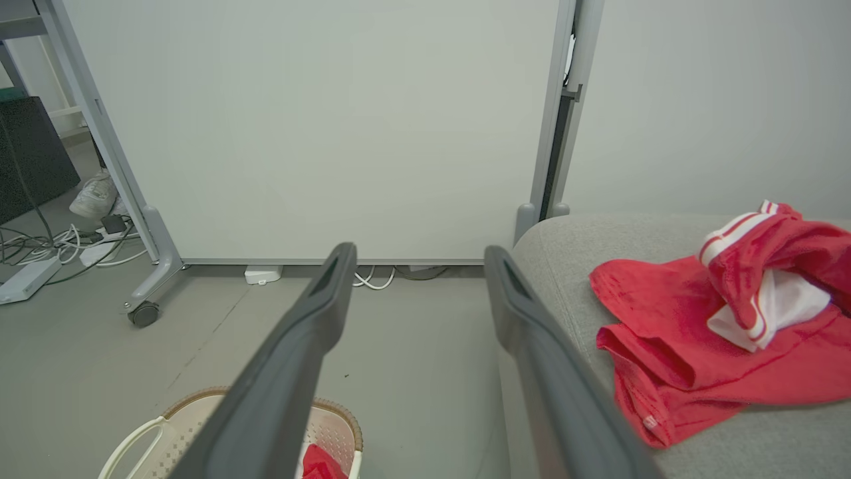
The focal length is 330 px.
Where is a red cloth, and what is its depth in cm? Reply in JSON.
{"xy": [689, 378], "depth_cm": 21.0}
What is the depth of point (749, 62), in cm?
56.7
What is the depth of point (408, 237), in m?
0.821
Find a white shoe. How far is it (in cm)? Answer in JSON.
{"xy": [96, 198], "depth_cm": 115.0}
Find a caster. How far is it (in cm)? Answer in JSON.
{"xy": [143, 317], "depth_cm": 76.4}
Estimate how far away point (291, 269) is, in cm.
95.7
